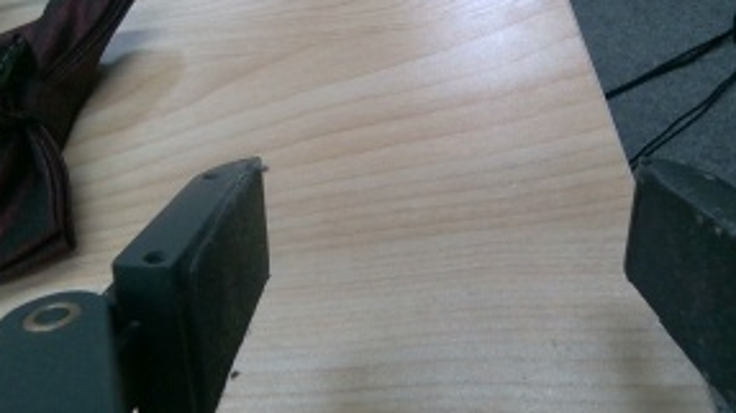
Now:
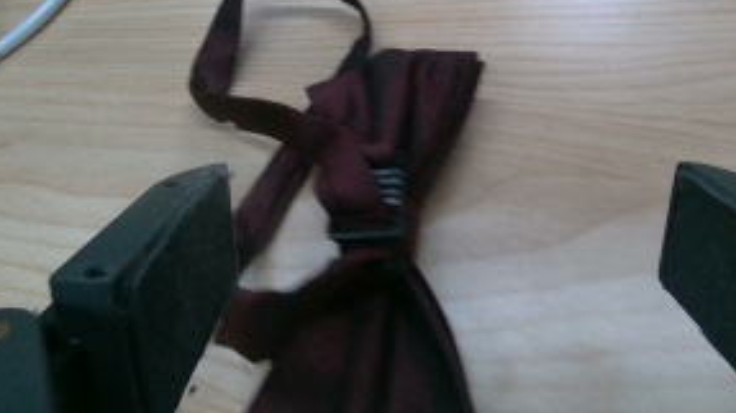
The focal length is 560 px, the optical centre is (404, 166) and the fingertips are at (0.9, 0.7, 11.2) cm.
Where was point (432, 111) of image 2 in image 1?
[87, 26]
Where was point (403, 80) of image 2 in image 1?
[62, 11]
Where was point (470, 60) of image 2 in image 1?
out of view
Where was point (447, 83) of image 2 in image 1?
[102, 8]
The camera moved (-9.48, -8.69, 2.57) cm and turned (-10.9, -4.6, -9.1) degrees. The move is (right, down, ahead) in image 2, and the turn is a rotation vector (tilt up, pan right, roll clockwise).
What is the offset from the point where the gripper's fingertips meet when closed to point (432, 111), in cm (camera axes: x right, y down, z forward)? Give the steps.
Same point in image 1: (87, 26)
Lens distortion: small
Corrected for the turn = (87, 26) rotated by (10.9, 4.6, 9.1) degrees = (158, -134)
Parallax in x = 158 - 432 = -274 px
Pixels from centre = 158 - 404 = -246 px
Depth = (focal length * move right - pixels from centre * move ahead) / parallax = (560 * (-9.48) - (-246) * 2.57) / (-274) = (-5308.8 - (-632.22)) / (-274) = -4676.58 / (-274) = 17.1 cm
Right of the camera = (x - centre x) * depth / focal length = (432 - 404) * 17.1 / 560 = 0.9 cm
Down from the camera = (y - centre y) * depth / focal length = (111 - 166) * 17.1 / 560 = -1.7 cm
Offset = (right, down, depth) - fingertips = (0.9, -1.7, 17.1) - (0.9, 0.7, 11.2) = (0.0, -2.4, 5.9) cm
Between the fingers? no
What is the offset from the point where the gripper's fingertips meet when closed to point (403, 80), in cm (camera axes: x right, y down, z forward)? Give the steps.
Same point in image 1: (62, 11)
Lens distortion: small
Corrected for the turn = (62, 11) rotated by (10.9, 4.6, 9.1) degrees = (134, -154)
Parallax in x = 134 - 403 = -269 px
Pixels from centre = 134 - 404 = -270 px
Depth = (focal length * move right - pixels from centre * move ahead) / parallax = (560 * (-9.48) - (-270) * 2.57) / (-269) = (-5308.8 - (-693.9)) / (-269) = -4614.9 / (-269) = 17.2 cm
Right of the camera = (x - centre x) * depth / focal length = (403 - 404) * 17.2 / 560 = 0.0 cm
Down from the camera = (y - centre y) * depth / focal length = (80 - 166) * 17.2 / 560 = -2.6 cm
Offset = (right, down, depth) - fingertips = (0.0, -2.6, 17.2) - (0.9, 0.7, 11.2) = (-0.9, -3.3, 6.0) cm
Between the fingers? no
